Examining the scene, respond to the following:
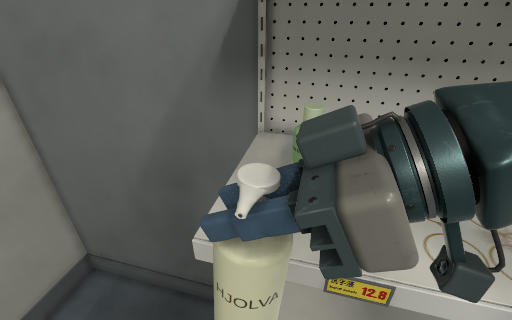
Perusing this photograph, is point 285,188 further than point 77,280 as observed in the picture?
No

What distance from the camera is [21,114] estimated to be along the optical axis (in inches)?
36.83

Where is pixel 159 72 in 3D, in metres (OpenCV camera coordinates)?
(-0.260, -0.236, 0.709)

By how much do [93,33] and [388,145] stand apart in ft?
2.709

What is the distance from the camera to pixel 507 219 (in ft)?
0.432

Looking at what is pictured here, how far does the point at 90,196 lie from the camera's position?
1.072m

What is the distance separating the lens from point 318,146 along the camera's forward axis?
0.149 m

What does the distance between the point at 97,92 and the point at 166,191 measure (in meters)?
0.382

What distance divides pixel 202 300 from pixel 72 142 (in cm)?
86.1

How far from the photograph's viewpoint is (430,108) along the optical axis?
5.34 inches

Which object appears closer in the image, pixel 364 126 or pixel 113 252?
pixel 364 126

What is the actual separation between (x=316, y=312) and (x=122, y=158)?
0.768 m

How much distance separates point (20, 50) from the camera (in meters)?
0.795

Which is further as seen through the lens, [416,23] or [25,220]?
[25,220]

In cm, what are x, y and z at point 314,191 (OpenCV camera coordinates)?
(3.1, 1.6, 13.7)

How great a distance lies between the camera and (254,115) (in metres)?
0.699

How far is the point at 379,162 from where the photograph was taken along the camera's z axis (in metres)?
0.133

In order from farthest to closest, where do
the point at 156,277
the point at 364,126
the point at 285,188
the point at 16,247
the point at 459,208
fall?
the point at 156,277
the point at 16,247
the point at 285,188
the point at 364,126
the point at 459,208

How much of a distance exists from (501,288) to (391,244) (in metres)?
0.295

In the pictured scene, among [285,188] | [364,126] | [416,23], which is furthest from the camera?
[416,23]

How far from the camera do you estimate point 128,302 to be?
3.943 feet

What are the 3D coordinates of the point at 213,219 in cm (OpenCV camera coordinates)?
(-3.0, 4.2, 18.8)

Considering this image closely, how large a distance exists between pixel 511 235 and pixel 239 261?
1.316ft
